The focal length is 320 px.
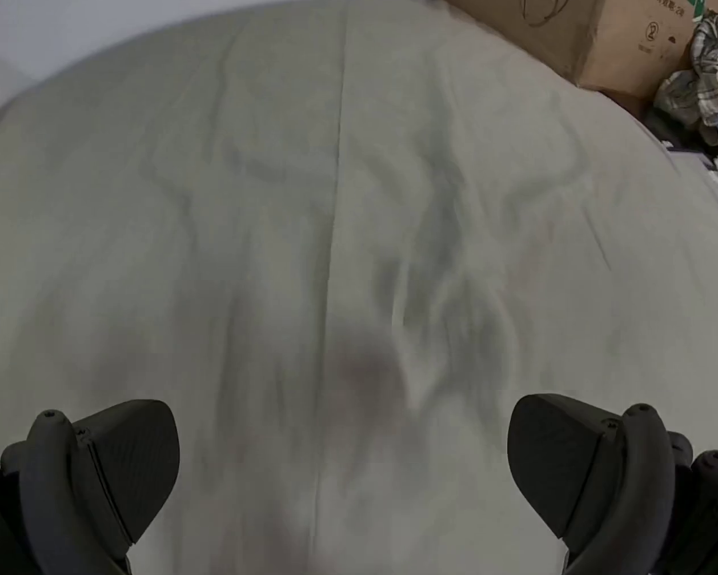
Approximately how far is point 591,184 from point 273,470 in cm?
33.3

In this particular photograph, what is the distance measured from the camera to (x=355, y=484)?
137mm

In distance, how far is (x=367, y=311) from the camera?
7.15 inches

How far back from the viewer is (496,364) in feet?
0.55

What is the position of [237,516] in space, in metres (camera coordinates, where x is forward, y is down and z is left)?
(0.126, 0.112, 0.056)

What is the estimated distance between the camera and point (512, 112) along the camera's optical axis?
30.0 centimetres

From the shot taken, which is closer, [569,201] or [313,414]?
[313,414]

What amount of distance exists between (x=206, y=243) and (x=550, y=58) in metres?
0.60

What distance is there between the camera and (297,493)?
13.4 cm

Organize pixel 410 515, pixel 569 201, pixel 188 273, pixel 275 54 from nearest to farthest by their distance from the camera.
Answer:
pixel 410 515, pixel 188 273, pixel 569 201, pixel 275 54

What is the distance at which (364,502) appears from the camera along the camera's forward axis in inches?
5.22

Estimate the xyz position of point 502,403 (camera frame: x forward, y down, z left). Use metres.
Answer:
(0.156, 0.063, -0.075)

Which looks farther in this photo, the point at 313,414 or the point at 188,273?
the point at 188,273

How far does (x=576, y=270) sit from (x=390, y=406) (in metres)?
0.16

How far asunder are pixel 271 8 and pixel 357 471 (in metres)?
0.87

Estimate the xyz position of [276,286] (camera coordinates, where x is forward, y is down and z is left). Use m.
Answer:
(0.189, 0.000, 0.049)

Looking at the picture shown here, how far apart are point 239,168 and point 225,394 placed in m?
0.18

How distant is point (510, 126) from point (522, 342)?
0.769 feet

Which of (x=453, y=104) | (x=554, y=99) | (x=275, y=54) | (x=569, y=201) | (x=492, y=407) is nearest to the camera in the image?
(x=492, y=407)

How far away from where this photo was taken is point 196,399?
6.07 inches

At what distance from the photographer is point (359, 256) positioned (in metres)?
0.20

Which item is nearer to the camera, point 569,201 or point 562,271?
point 562,271

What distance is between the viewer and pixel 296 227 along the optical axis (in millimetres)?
211
